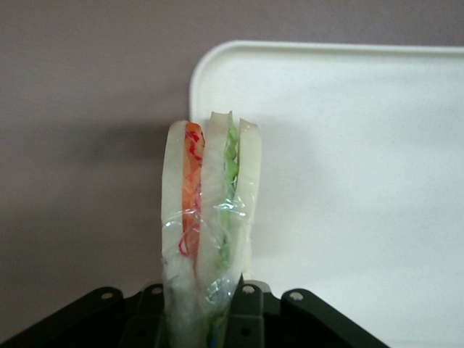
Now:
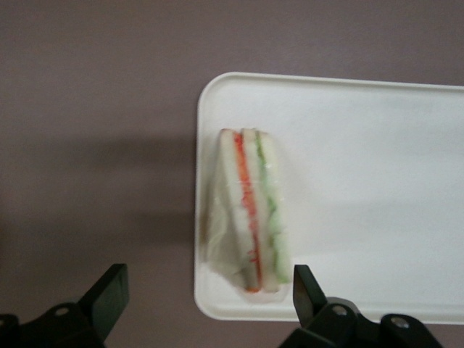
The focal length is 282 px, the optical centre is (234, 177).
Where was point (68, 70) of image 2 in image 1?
[19, 43]
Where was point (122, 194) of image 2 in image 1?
[99, 205]
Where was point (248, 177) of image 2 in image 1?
moved
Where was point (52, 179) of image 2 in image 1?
[11, 186]
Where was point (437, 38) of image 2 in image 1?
out of view
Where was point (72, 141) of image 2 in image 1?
[32, 137]
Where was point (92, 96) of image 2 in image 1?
[53, 79]
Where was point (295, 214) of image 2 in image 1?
[321, 231]
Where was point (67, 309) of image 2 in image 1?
on the gripper
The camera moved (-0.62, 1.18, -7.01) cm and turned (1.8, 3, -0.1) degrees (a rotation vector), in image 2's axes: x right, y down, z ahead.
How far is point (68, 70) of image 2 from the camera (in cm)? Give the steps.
Same point in image 1: (19, 43)
Lens distortion: small
With the camera's turn undone = (19, 43) rotated by (-1.8, -3, 0.1) degrees = (-2, 48)
Disparity in x = -2 - 68 = -70 px
Pixels from centre = -2 - 234 = -236 px
Depth = (focal length × move right - pixels from centre × move ahead) / disparity = (282 × (-0.62) - (-236) × (-7.01)) / (-70) = (-174.84 - 1654.36) / (-70) = -1829.2 / (-70) = 26.1 cm
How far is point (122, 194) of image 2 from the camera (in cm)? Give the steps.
Same point in image 1: (99, 205)
Lens distortion: small
With the camera's turn undone = (99, 205) rotated by (-1.8, -3, 0.1) degrees = (80, 215)
Disparity in x = 80 - 122 = -42 px
Pixels from centre = 80 - 234 = -154 px
Depth = (focal length × move right - pixels from centre × move ahead) / disparity = (282 × (-0.62) - (-154) × (-7.01)) / (-42) = (-174.84 - 1079.54) / (-42) = -1254.38 / (-42) = 29.9 cm
